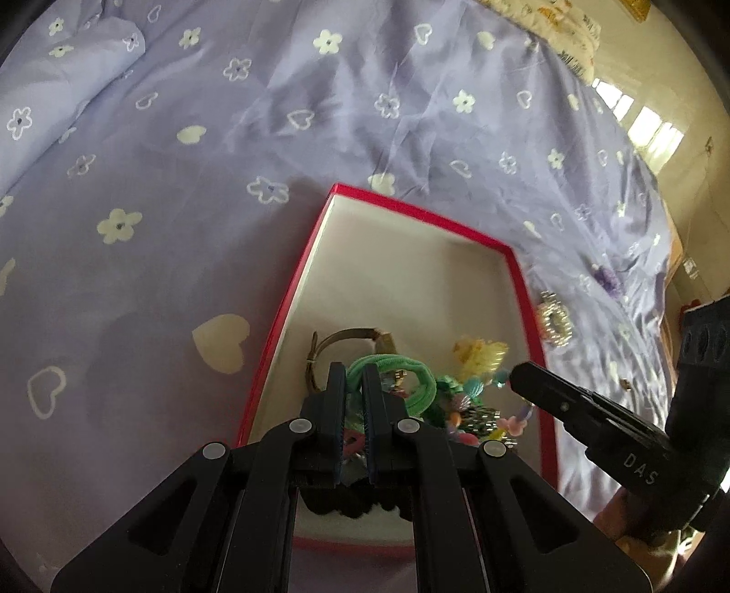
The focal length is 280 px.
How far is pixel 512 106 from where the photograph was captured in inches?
14.44

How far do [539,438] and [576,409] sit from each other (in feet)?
0.290

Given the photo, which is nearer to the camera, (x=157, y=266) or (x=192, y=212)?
(x=157, y=266)

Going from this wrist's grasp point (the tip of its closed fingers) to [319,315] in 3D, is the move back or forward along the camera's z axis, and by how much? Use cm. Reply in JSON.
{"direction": "forward", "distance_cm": 6.7}

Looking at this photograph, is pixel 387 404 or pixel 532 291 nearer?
pixel 387 404

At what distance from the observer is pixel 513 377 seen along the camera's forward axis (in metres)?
0.137

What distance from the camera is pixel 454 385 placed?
16.6cm

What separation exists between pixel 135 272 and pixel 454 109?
483 mm

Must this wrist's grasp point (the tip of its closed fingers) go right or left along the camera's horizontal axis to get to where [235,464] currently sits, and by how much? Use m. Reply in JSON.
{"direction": "left", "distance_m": 0.033}

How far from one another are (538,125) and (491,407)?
53.4 centimetres

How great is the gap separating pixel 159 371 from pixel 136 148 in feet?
0.866

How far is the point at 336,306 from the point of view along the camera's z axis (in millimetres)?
207

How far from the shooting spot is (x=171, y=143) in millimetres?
233

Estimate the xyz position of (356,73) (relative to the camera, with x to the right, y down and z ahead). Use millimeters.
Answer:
(6, -334, 315)

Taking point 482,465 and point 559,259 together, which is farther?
point 559,259

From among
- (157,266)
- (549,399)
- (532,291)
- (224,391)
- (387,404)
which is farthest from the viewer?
(532,291)

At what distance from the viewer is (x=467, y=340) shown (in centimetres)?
19.6

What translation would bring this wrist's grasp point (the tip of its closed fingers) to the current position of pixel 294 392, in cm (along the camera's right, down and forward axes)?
(-3.4, 2.0, 2.9)

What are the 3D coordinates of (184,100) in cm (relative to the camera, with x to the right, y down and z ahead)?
(-23.1, -27.6, 26.3)

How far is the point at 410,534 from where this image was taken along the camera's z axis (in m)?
0.117

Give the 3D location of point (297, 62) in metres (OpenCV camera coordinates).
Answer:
(-0.077, -0.340, 0.290)

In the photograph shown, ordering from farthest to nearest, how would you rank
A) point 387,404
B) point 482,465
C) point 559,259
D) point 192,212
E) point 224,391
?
1. point 559,259
2. point 192,212
3. point 224,391
4. point 387,404
5. point 482,465

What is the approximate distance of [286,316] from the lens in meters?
0.175

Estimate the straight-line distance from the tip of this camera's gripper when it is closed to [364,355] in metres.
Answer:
0.061

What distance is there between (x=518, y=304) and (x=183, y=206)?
0.324 meters

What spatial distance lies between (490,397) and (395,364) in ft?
0.376

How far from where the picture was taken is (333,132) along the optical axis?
0.318 m
